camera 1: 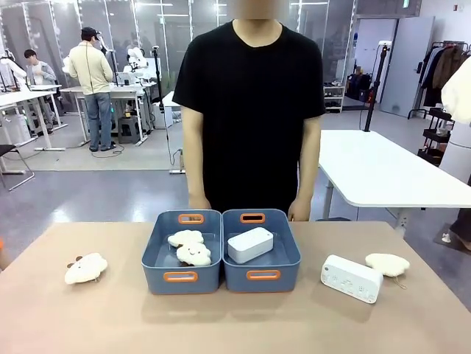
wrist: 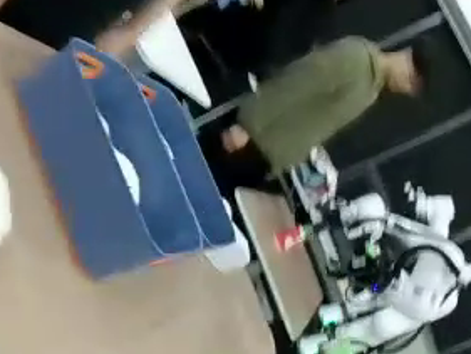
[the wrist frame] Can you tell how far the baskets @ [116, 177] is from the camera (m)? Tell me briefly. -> The baskets @ [116, 177] sit about 0.64 meters away.
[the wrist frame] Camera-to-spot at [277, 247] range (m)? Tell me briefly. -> It's about 2.60 meters away.
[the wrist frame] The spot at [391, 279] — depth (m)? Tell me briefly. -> It's 1.40 meters away.
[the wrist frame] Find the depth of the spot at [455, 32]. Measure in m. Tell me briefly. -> Depth: 4.54 meters.
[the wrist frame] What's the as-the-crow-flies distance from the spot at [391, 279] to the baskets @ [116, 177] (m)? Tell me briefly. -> My estimate is 0.94 meters.
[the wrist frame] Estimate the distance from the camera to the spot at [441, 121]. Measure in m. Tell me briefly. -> The depth is 4.55 meters.
